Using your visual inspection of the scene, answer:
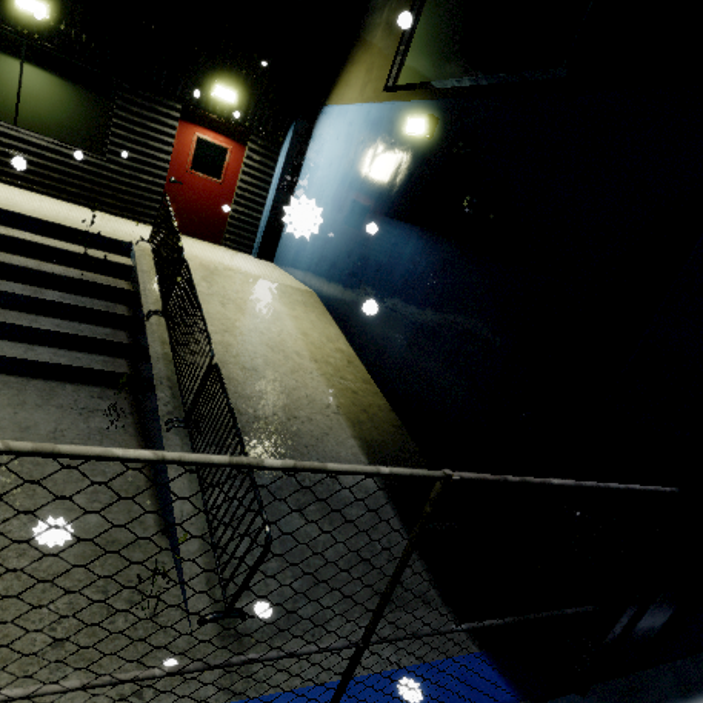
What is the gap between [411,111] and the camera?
27.5ft

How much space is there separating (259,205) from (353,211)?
324 cm

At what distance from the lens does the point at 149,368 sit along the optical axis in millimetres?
5656

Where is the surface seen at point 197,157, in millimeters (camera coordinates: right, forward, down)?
(-3316, 10730, -4089)

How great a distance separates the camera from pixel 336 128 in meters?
10.5

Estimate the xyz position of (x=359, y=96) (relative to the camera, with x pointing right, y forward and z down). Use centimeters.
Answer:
(11, 989, -480)

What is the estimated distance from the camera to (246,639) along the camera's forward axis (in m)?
3.38

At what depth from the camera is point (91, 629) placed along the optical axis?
118 inches

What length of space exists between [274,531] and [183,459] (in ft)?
10.3

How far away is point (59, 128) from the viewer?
940 cm

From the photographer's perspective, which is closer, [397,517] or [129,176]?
[397,517]

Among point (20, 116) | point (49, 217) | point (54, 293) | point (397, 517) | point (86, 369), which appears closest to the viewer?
point (397, 517)

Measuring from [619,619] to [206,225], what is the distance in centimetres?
1044

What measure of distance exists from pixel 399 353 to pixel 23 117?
8.16 meters

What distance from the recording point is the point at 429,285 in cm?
722

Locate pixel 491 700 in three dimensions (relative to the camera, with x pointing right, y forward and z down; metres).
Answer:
(1.09, 3.70, 2.74)

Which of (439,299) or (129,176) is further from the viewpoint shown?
(129,176)

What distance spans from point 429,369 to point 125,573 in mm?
4598

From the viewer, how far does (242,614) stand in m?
3.47

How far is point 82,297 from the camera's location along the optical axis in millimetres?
7042

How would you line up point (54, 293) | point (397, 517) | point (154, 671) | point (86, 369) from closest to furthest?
1. point (154, 671)
2. point (397, 517)
3. point (86, 369)
4. point (54, 293)

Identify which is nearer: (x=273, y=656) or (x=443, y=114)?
(x=273, y=656)

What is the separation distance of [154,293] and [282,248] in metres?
5.07
